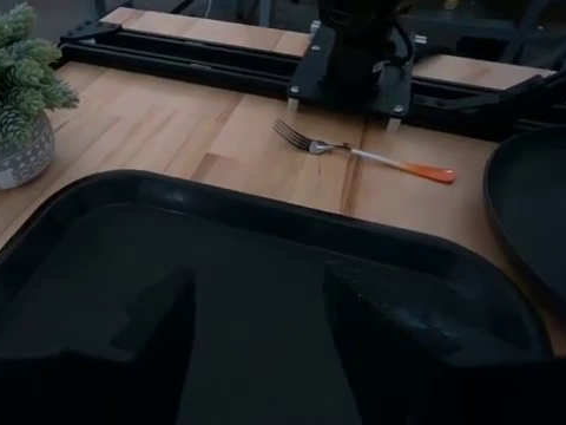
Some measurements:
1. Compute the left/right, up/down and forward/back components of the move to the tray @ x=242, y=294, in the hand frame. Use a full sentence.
Getting the fingertips onto the tray @ x=242, y=294 requires moving 0.4 cm to the left, 9.0 cm down and 14.2 cm forward.
